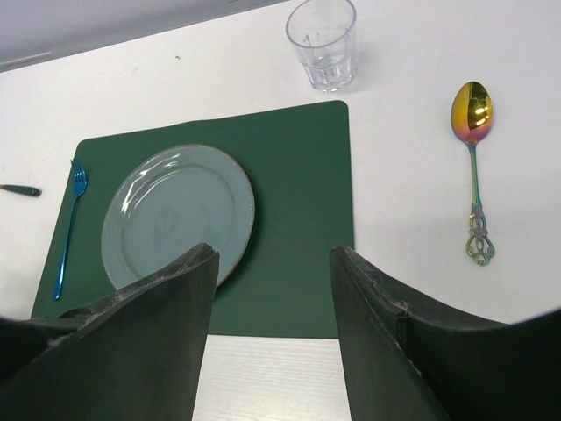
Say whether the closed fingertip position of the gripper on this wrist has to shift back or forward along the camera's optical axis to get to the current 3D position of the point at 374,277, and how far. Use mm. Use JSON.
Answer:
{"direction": "back", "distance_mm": 49}

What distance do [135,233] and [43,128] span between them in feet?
1.109

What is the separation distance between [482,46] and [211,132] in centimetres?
37.5

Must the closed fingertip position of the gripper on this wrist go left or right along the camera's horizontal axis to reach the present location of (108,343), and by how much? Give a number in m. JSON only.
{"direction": "left", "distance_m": 0.025}

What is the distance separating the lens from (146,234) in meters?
0.459

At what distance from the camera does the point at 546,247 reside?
332mm

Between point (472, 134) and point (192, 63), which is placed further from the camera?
point (192, 63)

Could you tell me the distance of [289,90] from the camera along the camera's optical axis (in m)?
0.490

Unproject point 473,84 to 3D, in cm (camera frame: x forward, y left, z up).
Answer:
(37.6, -21.5, 13.6)

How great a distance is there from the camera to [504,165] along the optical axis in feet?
1.217

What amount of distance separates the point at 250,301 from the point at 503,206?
291 mm

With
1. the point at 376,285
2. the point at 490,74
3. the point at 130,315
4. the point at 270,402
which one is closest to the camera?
the point at 130,315

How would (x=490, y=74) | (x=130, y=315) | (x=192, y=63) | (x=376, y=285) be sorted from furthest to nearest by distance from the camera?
(x=192, y=63) → (x=490, y=74) → (x=376, y=285) → (x=130, y=315)

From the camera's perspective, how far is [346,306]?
11.2 cm

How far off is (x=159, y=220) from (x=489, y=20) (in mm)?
506

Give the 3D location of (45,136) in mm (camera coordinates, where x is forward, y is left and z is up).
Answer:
(613, 420, 129)

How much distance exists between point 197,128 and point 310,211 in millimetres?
225

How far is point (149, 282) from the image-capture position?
0.094 metres

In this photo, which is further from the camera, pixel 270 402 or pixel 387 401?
pixel 270 402

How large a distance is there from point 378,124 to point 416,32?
155 mm

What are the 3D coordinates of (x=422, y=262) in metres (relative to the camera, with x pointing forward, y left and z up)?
(0.359, -0.151, -0.057)

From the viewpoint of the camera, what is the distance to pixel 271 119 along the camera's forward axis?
0.481 metres

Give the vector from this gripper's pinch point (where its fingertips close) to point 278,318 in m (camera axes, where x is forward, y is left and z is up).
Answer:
(0.230, -0.003, -0.104)

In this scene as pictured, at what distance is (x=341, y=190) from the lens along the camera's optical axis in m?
0.413

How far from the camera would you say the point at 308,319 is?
370 mm

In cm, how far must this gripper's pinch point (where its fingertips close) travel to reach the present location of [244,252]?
27.5

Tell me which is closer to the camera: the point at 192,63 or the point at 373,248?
the point at 373,248
